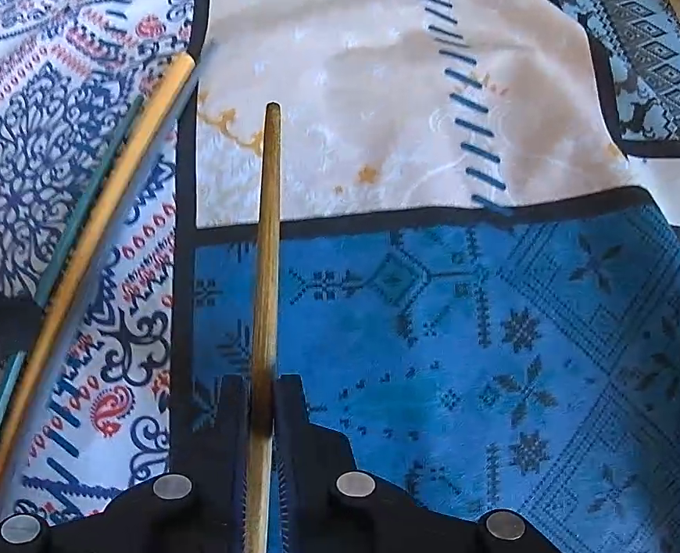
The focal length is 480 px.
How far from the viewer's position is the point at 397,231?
151mm

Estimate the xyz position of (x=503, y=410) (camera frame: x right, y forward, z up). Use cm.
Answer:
(5.0, 13.5, -3.9)

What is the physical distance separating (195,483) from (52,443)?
9.3 centimetres

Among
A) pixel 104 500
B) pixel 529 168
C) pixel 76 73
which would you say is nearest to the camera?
pixel 104 500

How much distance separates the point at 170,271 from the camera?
0.150 m

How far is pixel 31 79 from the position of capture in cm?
18.0

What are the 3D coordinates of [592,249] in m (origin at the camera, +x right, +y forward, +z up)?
(0.085, 0.146, 0.009)

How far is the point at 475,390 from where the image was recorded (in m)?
0.137

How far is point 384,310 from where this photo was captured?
145mm

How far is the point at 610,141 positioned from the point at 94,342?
0.194 metres

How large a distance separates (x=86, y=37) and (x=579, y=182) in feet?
0.716

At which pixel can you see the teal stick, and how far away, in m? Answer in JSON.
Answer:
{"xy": [66, 244], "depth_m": 0.148}

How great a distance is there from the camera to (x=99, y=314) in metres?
0.146

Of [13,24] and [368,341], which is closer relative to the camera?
[368,341]

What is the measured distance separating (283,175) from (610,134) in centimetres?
12.5

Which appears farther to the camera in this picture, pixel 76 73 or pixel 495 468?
pixel 76 73

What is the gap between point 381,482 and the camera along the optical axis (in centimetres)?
8.0

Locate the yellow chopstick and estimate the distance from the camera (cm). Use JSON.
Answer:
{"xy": [109, 194], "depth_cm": 15.0}

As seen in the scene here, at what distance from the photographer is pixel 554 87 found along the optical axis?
162 mm

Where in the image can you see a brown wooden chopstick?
[268, 242]
